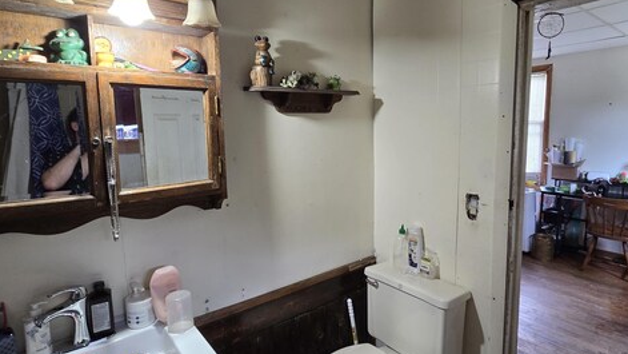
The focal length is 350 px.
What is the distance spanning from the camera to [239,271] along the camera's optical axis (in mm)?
1560

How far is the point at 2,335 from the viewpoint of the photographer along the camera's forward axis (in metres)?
1.09

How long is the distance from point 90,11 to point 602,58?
476 cm

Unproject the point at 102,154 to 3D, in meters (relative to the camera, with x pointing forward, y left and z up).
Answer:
(1.10, 0.63, 0.07)

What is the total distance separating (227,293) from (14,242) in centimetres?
73

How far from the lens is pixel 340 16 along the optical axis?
173 cm

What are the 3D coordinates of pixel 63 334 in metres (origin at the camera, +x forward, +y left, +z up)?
(1.22, 0.81, -0.51)

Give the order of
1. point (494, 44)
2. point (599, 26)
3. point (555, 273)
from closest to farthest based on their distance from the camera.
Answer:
point (494, 44) → point (599, 26) → point (555, 273)

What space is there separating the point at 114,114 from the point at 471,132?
4.34ft

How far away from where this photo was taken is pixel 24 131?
1039 mm

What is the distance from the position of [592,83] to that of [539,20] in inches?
74.0

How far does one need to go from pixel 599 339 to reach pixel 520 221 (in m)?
1.71

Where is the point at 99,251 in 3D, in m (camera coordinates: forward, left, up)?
(1.25, 0.72, -0.25)

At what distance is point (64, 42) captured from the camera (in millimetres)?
1042

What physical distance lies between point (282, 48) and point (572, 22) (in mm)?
2614

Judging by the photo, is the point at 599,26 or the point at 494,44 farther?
the point at 599,26

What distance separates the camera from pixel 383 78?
5.99 feet

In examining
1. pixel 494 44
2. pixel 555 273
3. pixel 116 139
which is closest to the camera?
pixel 116 139

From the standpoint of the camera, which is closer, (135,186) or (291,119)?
(135,186)

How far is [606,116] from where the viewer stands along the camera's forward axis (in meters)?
3.72

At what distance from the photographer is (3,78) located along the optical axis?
953 millimetres

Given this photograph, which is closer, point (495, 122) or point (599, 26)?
point (495, 122)

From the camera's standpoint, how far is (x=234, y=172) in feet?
4.90
